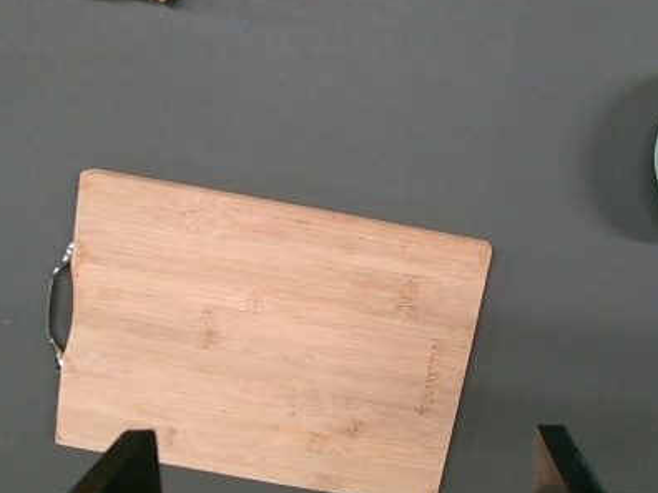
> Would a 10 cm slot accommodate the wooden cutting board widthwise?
nope
